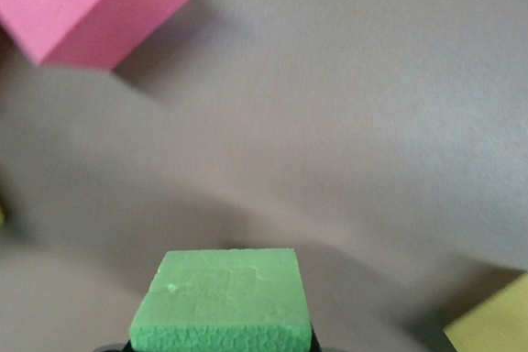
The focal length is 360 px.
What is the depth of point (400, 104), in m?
0.183
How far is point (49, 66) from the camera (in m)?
0.195
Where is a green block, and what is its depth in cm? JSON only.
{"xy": [221, 329], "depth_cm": 11.5}
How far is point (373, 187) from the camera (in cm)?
19.8
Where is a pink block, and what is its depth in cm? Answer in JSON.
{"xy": [68, 22], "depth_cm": 13.1}
